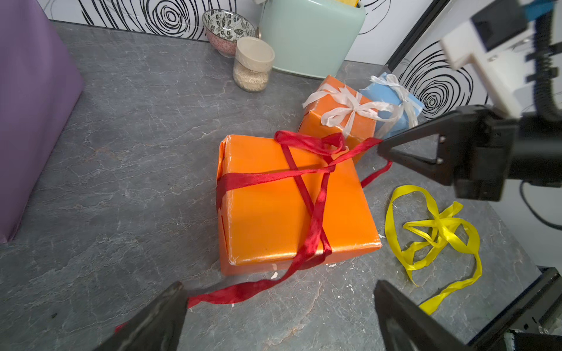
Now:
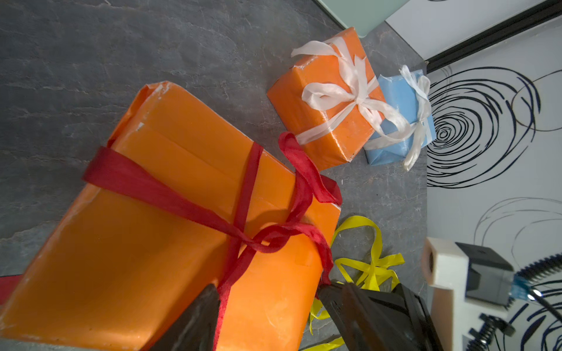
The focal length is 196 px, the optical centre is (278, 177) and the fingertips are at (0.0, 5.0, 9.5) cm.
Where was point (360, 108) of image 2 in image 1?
[359, 113]
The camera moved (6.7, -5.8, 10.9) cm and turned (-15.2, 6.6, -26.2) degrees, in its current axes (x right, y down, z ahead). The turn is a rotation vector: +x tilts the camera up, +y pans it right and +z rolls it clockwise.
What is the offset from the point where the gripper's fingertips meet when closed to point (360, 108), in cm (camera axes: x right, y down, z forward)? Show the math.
Match in image 1: (359, 113)
Lens distortion: small, but non-square pixels can throw off triangulation
Estimated depth ~ 26.7 cm
Right of the camera ~ 11.1 cm
Down from the camera ~ -8.7 cm
Offset = (right, down, depth) - fingertips = (11.1, -8.7, 26.7) - (0.0, 5.0, 9.5) = (11.1, -13.7, 17.2) cm
Between the fingers? no
